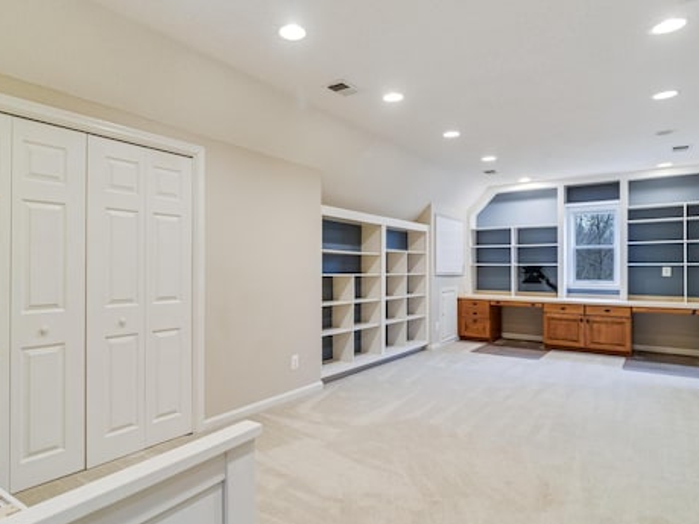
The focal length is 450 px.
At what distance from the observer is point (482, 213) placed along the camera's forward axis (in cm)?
814

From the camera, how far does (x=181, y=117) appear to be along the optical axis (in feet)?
10.1

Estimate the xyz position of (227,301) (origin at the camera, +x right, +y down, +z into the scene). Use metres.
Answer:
(-0.99, 0.32, 3.53)

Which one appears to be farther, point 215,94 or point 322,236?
point 322,236

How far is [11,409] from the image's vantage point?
7.51 feet

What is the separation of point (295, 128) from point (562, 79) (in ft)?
6.81

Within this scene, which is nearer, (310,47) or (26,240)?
(26,240)

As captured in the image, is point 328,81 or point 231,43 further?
point 328,81

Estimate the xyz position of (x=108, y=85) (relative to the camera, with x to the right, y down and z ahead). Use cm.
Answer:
(-144, -105, 262)

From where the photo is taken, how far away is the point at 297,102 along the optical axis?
11.9 feet

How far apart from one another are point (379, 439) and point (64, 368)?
2142 millimetres

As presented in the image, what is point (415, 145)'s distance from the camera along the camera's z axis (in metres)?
5.08

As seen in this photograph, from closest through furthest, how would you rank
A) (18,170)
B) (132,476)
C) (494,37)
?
(132,476) < (18,170) < (494,37)

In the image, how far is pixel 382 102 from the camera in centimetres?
379

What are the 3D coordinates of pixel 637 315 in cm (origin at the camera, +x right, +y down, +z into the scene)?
(419, 79, 683)

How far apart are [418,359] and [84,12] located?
5.16m

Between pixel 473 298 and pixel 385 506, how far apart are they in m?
5.54

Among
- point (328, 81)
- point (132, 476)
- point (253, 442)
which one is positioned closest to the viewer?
point (132, 476)

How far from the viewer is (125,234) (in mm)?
2841

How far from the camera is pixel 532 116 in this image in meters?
4.21

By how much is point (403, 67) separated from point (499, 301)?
16.4 feet

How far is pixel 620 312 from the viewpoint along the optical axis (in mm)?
6356

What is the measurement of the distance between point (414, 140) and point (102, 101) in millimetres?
3147
